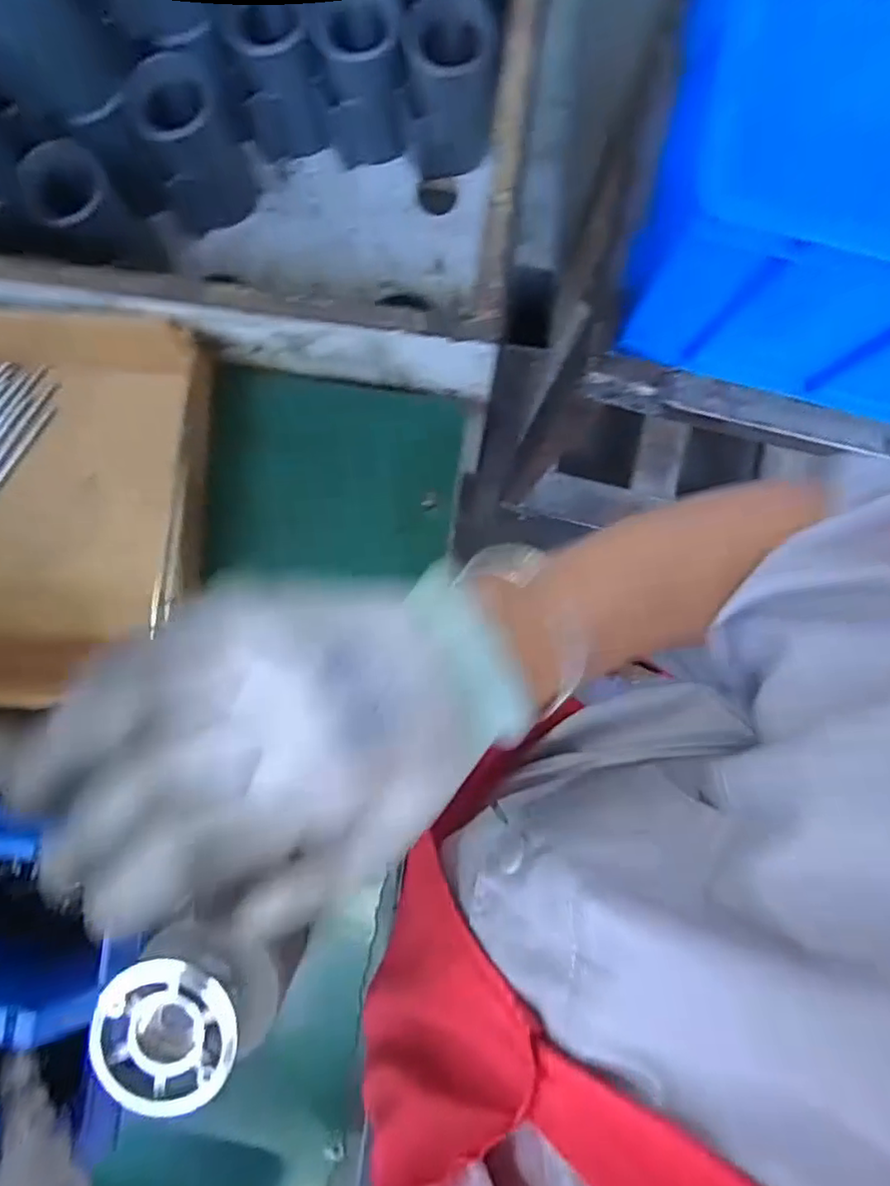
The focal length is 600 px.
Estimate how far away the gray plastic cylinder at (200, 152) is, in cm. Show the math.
Endpoints: (157, 52), (231, 225)
True size ≈ 18.9 cm
Apparent size = √((231 − 157)² + (225 − 52)²) = 188 px
Depth = focal length × true size / apparent size = 600 × 18.9 / 188 = 60.3 cm
